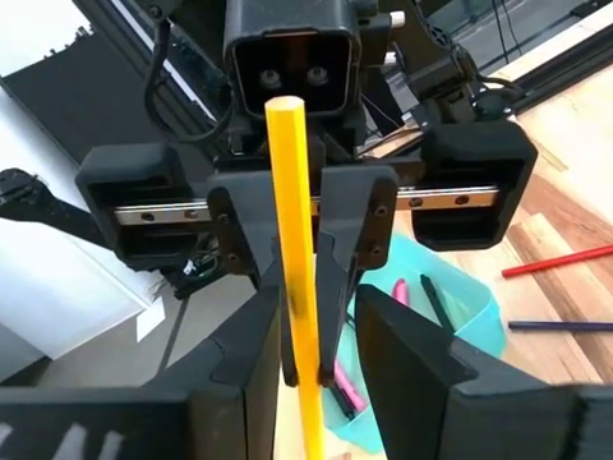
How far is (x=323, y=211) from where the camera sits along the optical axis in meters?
0.15

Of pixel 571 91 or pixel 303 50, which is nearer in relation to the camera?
pixel 303 50

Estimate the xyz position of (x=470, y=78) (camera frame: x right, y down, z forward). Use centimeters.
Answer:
(24.4, -22.7, 63.1)

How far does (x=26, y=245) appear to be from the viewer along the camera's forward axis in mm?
2966

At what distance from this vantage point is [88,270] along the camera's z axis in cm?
315.3

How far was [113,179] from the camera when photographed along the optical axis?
14.7 cm

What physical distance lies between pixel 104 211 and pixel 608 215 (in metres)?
0.47

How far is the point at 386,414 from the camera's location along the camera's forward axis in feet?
0.28

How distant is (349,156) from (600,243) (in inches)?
14.74

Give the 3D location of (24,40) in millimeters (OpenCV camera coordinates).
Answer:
(-2085, -1404, 2915)

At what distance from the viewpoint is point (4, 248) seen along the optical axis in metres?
2.94

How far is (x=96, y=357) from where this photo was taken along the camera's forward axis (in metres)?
3.21

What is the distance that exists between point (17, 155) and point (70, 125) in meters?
0.43

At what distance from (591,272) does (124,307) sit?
3533 millimetres

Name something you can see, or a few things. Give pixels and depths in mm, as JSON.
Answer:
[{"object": "red pencil", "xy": [595, 252], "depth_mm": 408}]

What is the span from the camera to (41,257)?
3037 mm

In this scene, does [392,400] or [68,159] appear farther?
[68,159]

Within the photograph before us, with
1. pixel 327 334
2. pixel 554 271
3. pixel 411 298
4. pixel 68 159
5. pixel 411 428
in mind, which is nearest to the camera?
pixel 411 428
